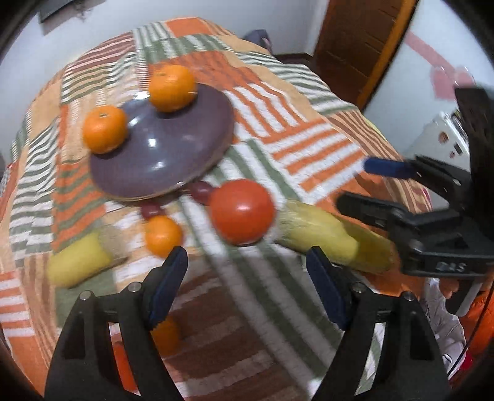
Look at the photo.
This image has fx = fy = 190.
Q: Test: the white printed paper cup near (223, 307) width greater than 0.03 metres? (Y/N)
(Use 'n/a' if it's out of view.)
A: n/a
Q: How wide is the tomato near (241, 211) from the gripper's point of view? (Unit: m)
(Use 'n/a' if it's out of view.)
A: 0.045 metres
